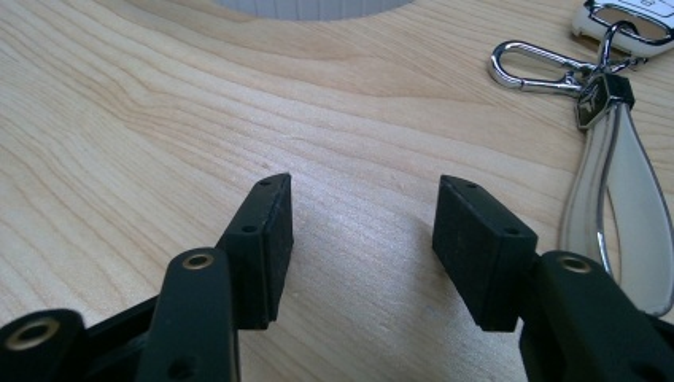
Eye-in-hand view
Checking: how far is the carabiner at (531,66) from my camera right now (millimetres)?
149mm
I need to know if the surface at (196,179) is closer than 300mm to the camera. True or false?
True
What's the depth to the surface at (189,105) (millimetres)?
137mm
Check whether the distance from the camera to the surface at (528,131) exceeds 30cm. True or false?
False
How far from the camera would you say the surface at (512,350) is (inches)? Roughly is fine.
4in
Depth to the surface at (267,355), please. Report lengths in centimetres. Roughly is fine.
9cm
